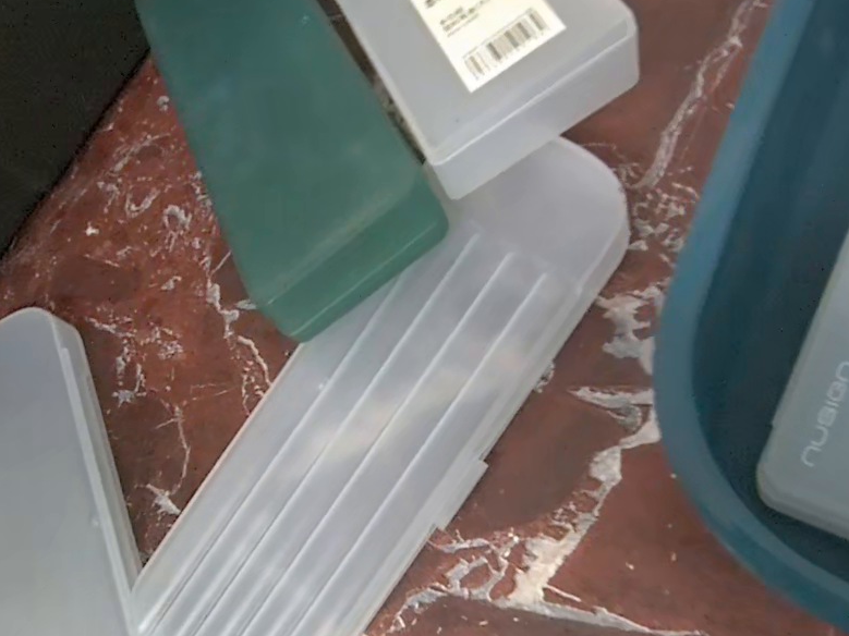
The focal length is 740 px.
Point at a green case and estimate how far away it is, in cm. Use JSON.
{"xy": [327, 203], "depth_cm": 24.4}
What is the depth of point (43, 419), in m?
0.311
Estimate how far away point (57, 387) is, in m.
0.313
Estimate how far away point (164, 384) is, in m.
0.311
